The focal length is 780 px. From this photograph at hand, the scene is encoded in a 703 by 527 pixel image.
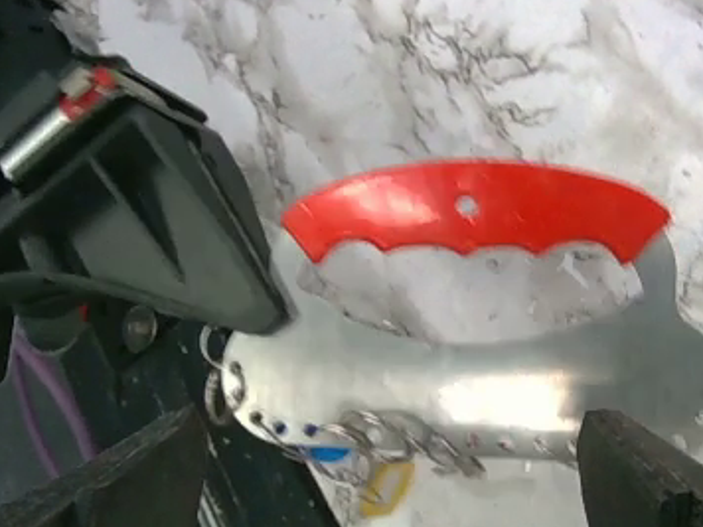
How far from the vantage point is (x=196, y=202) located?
0.252m

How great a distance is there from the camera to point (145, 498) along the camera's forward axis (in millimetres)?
115

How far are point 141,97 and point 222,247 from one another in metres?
0.052

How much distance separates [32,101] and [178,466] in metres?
0.164

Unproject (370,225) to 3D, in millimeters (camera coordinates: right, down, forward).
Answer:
(6, -11, 238)

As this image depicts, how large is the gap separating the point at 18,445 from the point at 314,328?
39.7cm

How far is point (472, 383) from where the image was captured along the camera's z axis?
224 millimetres

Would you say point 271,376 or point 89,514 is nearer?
point 89,514

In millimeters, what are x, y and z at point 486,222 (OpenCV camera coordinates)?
(40, -12, 229)

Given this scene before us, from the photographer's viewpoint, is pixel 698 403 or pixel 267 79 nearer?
pixel 698 403

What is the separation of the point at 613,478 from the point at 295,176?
0.360 m

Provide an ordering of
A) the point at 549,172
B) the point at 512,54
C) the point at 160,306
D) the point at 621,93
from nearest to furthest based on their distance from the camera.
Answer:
the point at 549,172 < the point at 160,306 < the point at 621,93 < the point at 512,54

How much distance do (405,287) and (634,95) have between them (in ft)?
0.475

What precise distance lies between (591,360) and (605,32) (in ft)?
0.696

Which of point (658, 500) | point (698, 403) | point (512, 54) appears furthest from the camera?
point (512, 54)

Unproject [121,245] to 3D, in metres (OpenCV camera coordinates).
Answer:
(-0.074, -0.005, 0.262)

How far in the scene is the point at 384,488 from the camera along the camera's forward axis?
0.386m

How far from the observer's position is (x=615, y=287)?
34.0cm

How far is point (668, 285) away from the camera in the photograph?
0.213 m

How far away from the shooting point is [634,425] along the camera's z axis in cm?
12.6

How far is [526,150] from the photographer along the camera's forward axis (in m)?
0.380

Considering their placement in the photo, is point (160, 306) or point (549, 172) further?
point (160, 306)

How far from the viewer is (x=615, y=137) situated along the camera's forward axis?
35.5 cm
